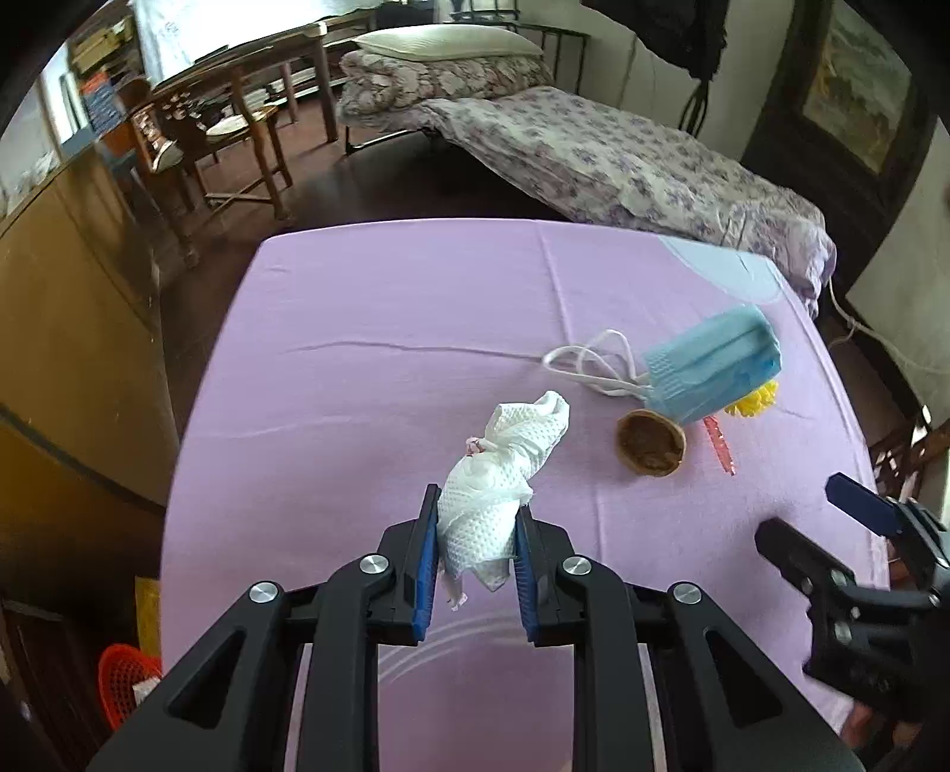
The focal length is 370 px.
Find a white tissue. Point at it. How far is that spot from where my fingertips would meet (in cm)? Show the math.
Where the fingertips would meet: pixel (476, 500), depth ≈ 13.1 cm
White tissue: pixel (486, 489), depth ≈ 10.2 cm
Forward = object depth - fingertip depth = 10.2 - 13.1 = -2.9 cm
Right of the fingertips ≈ 0.3 cm
Down from the fingertips ≈ -1.1 cm
Straight-line distance = √(forward² + right² + down²) = √((-2.9)² + 0.3² + (-1.1)²) = 3.1 cm
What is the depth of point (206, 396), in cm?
17.6
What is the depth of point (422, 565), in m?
0.081
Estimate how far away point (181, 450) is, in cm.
15.9
